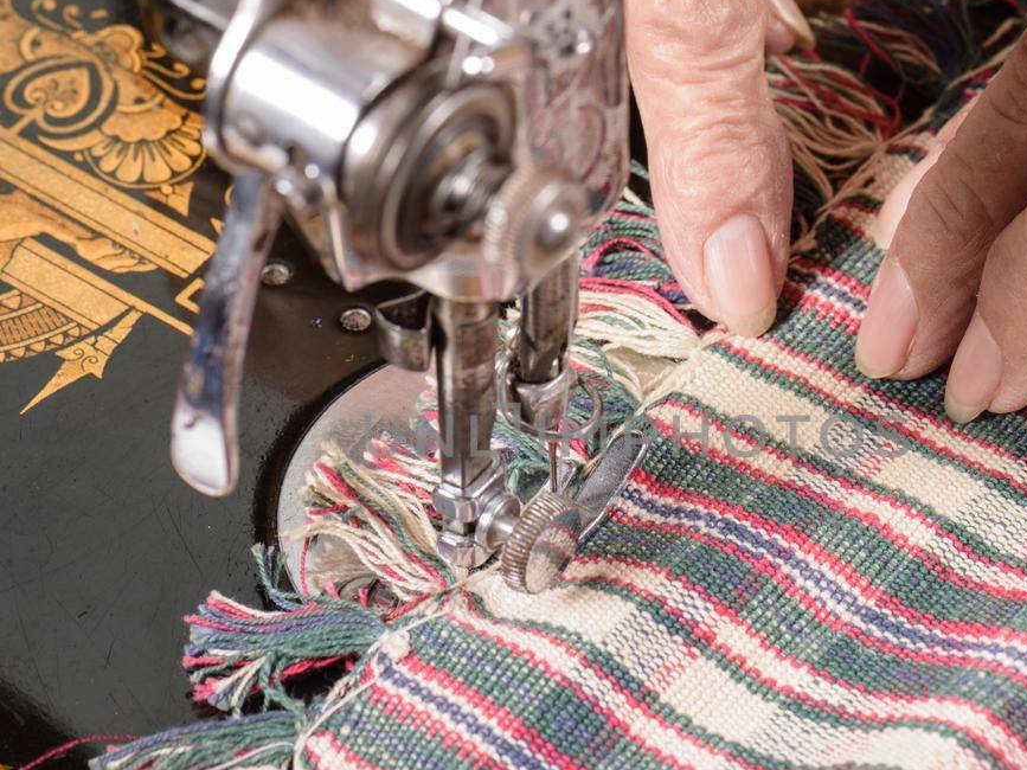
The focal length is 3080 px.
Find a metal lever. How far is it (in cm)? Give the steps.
Position in the image: (224, 340)
Edge pixels: (193, 487), (258, 173)
Span in the image = sqrt((258 - 193)^2 + (487 - 173)^2) = 321 px
Physical span ≈ 3.8 cm
Distance from the camera = focal length * physical span / span in the image = 3080 * 3.8 / 321 = 36.5 cm
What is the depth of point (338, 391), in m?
0.456
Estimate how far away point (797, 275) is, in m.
0.482
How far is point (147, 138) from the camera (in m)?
0.492
